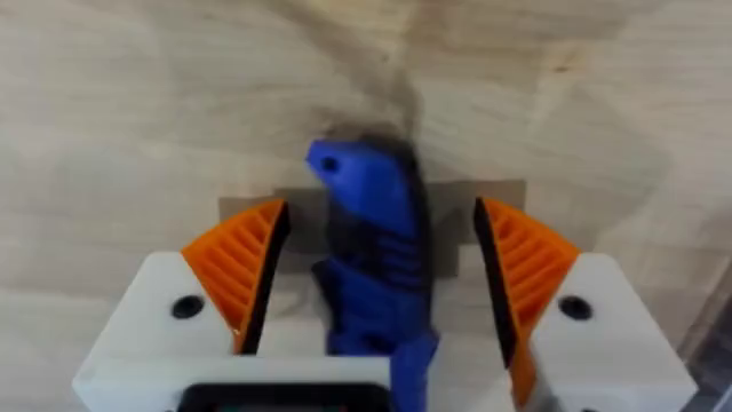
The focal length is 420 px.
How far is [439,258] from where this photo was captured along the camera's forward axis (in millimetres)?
219

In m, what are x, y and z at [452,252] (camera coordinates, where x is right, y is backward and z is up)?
(0.042, -0.217, -0.027)

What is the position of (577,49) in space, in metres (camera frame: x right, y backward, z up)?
(0.091, -0.184, 0.066)

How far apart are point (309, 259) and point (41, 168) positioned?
13.1 centimetres

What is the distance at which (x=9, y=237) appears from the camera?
0.677 feet

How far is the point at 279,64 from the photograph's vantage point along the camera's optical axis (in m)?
0.182

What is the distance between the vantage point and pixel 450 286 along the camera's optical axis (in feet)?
0.738

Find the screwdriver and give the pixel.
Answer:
(372,247)

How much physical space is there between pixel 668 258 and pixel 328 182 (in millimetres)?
186

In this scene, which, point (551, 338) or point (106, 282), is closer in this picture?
point (551, 338)

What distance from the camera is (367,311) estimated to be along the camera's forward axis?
198 mm

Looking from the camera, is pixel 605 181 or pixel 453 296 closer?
pixel 605 181

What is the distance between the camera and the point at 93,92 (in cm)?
18.3

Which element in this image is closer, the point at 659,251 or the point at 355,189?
the point at 355,189

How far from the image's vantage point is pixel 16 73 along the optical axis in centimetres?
17.9

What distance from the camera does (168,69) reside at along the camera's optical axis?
0.181 metres

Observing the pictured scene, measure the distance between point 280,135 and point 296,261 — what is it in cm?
6.6
